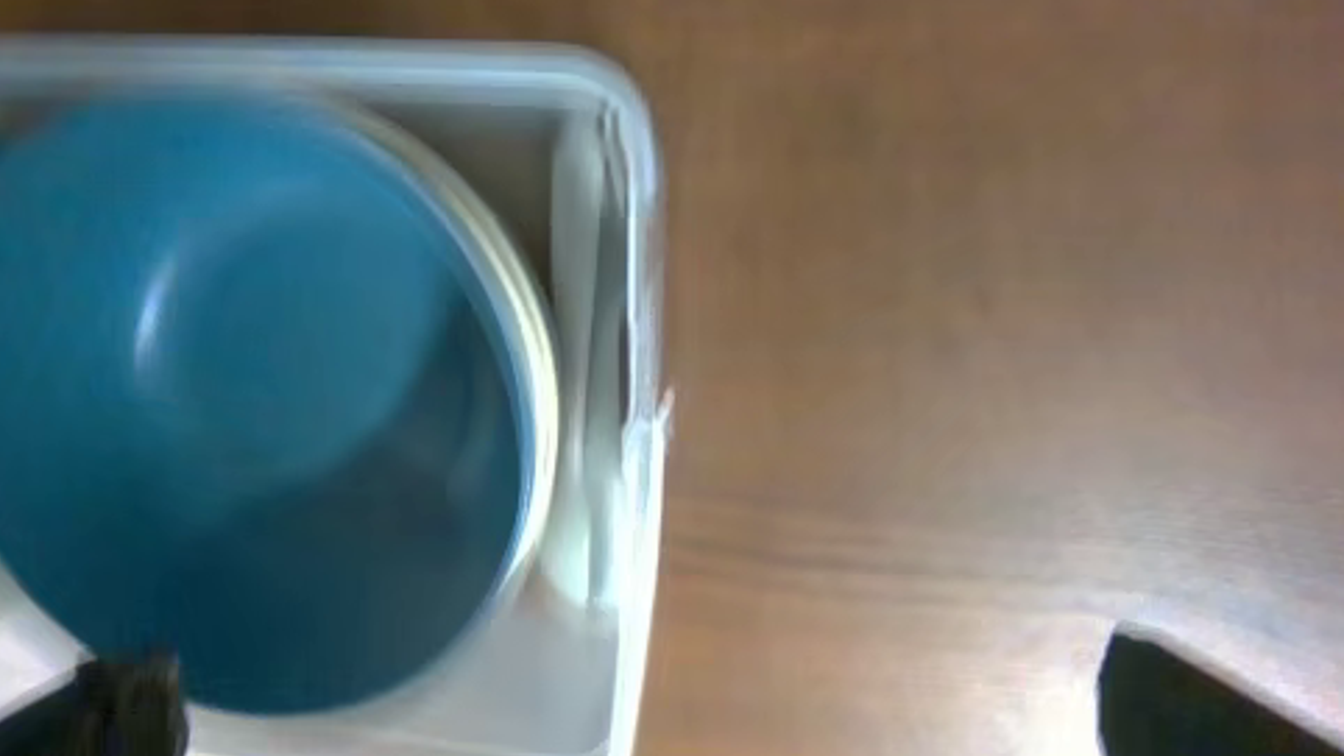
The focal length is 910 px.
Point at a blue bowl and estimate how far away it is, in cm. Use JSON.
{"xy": [230, 391], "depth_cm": 29.8}
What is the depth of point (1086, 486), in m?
0.280
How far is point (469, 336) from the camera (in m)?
0.279
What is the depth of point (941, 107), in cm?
26.6
